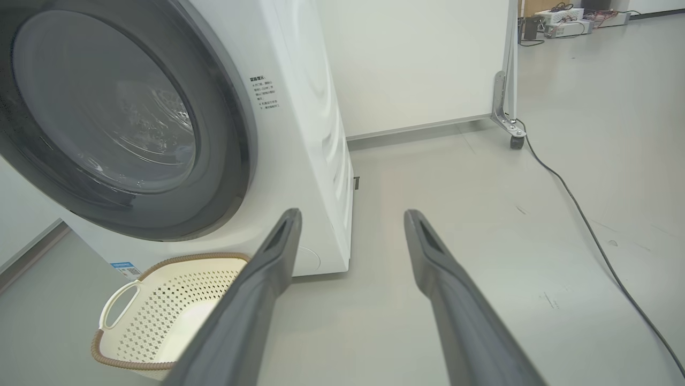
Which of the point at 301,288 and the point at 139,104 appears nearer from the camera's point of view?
the point at 139,104

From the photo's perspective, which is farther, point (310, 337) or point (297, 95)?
point (310, 337)

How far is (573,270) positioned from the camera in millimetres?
519

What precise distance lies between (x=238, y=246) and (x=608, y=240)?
0.795 metres

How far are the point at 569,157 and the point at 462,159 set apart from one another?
1.015ft

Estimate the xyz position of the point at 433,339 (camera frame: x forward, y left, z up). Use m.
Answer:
(0.479, -0.166, -0.229)

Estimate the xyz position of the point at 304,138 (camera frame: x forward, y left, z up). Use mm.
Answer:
(407, 59, 115)

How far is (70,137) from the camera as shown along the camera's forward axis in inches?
17.36

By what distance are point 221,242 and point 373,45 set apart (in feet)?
2.436

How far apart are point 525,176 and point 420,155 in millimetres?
349

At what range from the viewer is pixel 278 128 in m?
0.393

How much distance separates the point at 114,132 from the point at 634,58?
2263 millimetres

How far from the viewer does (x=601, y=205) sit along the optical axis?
0.630 metres

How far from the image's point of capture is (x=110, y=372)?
0.556 m

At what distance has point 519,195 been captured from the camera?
71.8 cm

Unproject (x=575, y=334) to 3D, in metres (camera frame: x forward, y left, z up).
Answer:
(0.432, -0.393, -0.205)

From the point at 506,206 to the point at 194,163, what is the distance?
732mm

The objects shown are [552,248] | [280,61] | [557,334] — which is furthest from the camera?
[552,248]

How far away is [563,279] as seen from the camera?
20.08 inches

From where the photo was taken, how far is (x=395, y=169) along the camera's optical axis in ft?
3.155

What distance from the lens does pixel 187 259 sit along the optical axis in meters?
0.576

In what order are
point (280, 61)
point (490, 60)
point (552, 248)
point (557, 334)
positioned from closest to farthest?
1. point (280, 61)
2. point (557, 334)
3. point (552, 248)
4. point (490, 60)

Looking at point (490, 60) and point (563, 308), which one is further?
point (490, 60)
